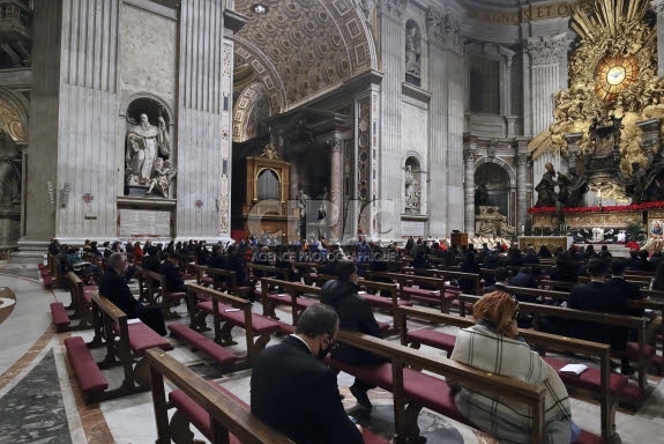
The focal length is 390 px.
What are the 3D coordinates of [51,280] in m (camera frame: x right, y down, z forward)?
(-5.29, 1.10, 7.19)

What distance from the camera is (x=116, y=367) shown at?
3476 mm

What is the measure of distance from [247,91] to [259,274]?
718 inches

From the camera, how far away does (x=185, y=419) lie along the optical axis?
7.03 feet

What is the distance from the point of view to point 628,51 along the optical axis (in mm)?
18968

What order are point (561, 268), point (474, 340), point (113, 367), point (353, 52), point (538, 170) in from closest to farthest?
1. point (474, 340)
2. point (113, 367)
3. point (561, 268)
4. point (353, 52)
5. point (538, 170)

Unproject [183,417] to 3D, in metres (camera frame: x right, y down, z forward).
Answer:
(-0.83, 1.09, 2.13)

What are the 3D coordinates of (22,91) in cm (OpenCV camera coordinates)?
(-877, -368, 1091)

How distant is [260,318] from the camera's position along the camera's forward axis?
13.7 ft

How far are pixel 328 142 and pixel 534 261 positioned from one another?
455 inches

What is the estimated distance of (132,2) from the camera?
10581 mm

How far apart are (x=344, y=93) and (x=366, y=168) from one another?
3870 mm

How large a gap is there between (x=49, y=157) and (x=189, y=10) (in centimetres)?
574

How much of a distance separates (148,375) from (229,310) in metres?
1.42

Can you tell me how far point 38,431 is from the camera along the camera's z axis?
88.7 inches

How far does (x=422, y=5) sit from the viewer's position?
60.1ft

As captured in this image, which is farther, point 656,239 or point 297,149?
point 297,149

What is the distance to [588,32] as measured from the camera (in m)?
20.2

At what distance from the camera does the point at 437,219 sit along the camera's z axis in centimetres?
1848

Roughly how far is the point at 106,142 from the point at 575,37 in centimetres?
2281

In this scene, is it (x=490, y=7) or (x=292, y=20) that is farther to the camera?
(x=490, y=7)

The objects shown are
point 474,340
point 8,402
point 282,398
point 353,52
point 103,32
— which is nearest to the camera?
point 282,398

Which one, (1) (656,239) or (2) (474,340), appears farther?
(1) (656,239)
